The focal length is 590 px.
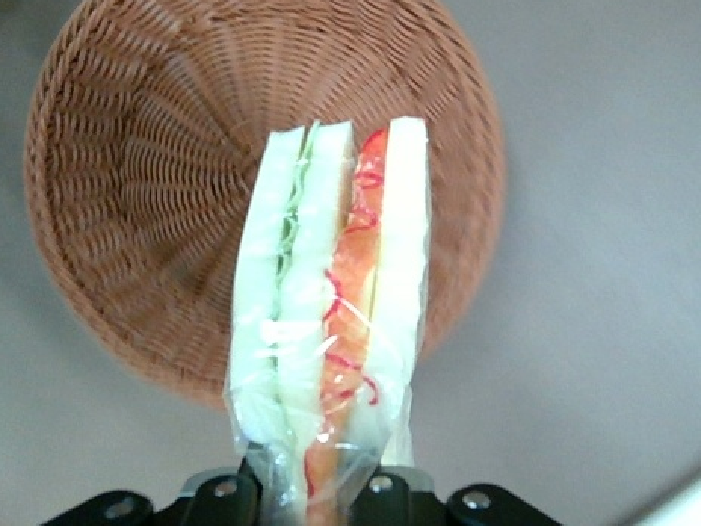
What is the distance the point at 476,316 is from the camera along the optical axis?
39.8 cm

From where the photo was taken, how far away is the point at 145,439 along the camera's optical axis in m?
0.455

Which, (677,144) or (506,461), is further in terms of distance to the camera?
(506,461)

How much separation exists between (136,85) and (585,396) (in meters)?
0.369

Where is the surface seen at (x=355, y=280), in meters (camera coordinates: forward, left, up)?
(0.145, -0.002, -0.004)

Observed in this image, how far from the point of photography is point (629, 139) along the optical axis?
0.364 metres

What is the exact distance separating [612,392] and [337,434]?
31.9 cm

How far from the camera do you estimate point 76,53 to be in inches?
14.15

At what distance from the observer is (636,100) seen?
1.181 ft

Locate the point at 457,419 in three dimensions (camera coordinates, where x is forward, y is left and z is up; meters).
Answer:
(0.410, -0.075, -0.110)

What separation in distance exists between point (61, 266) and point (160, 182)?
0.081m

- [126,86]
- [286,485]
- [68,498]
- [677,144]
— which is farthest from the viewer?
[68,498]

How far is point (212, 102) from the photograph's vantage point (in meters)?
0.388

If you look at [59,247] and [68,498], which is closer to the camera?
[59,247]

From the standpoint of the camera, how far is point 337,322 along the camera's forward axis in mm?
140

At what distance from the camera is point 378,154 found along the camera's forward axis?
17.1cm

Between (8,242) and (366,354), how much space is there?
408 mm

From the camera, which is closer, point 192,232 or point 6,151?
point 192,232

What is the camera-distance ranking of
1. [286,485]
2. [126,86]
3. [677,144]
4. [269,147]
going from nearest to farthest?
1. [286,485]
2. [269,147]
3. [677,144]
4. [126,86]

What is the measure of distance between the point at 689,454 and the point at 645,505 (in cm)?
4.7

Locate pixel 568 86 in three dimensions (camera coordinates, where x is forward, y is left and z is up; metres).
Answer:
(0.366, -0.141, 0.114)

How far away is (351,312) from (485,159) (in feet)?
0.714

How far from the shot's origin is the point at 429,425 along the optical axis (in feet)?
1.359
